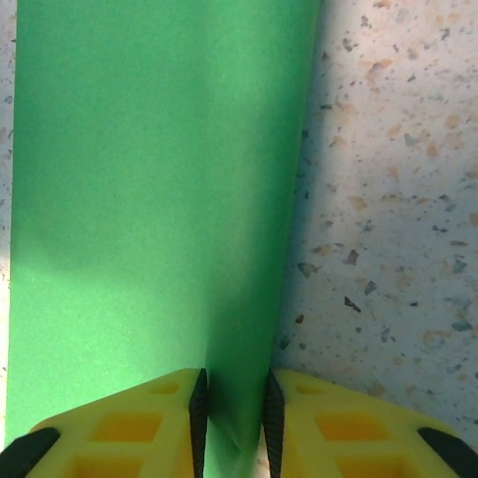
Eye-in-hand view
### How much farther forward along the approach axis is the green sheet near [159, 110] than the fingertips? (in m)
0.032

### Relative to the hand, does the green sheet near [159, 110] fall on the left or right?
left

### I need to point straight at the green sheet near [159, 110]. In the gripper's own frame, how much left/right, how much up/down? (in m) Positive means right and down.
[-0.019, -0.059]

